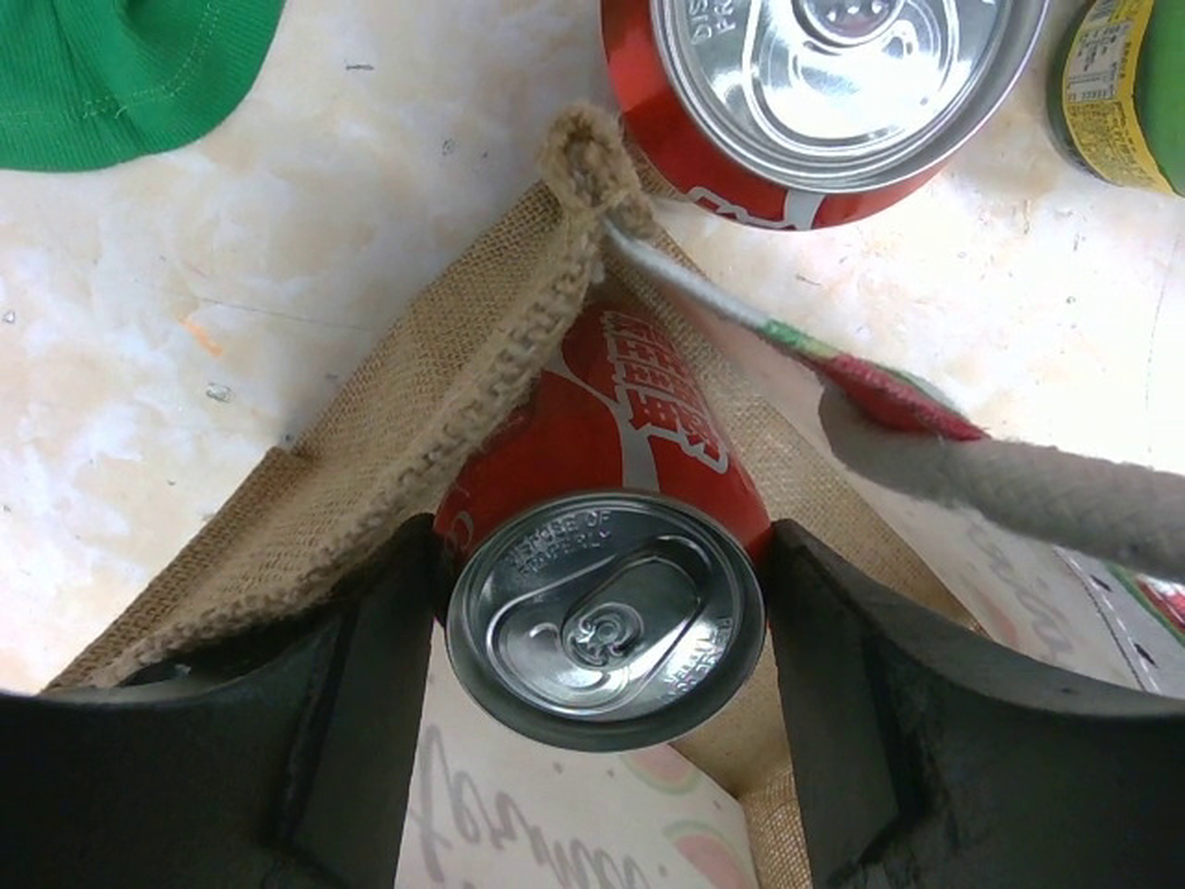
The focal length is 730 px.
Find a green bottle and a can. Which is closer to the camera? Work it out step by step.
Green bottle: at (1117, 78), depth ≈ 17.4 cm
Can: at (797, 115), depth ≈ 10.0 cm
Depths: 10.0 < 17.4
Answer: can
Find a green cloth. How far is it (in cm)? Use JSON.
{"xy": [108, 82], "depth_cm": 18.6}
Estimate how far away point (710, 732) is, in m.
0.264
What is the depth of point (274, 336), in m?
0.219
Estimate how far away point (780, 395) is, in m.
0.228
